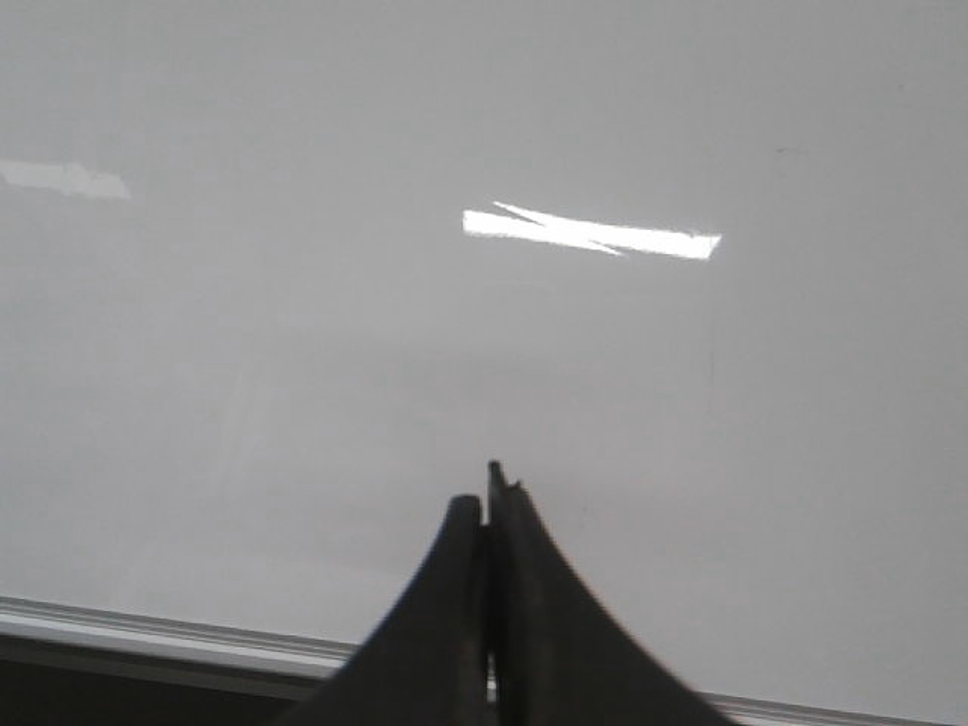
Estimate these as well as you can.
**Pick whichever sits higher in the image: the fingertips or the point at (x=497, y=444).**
The point at (x=497, y=444)

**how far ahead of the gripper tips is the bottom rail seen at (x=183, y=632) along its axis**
~189 millimetres

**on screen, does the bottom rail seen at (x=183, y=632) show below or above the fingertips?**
Below

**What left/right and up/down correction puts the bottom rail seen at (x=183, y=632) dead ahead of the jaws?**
Left by 145 millimetres, down by 183 millimetres

